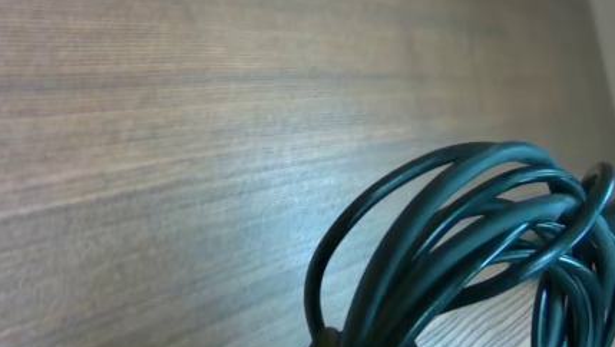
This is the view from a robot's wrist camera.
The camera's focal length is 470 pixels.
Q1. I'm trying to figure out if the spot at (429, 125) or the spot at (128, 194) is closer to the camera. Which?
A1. Should be the spot at (128, 194).

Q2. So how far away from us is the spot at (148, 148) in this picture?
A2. Somewhere near 9.8 inches.

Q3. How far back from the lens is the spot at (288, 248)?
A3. Estimated at 11.5 inches.

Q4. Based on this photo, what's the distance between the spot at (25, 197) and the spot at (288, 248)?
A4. Best guess: 5.4 inches.

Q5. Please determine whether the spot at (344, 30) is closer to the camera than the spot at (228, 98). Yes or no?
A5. no

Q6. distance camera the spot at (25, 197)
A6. It's 8.4 inches away.

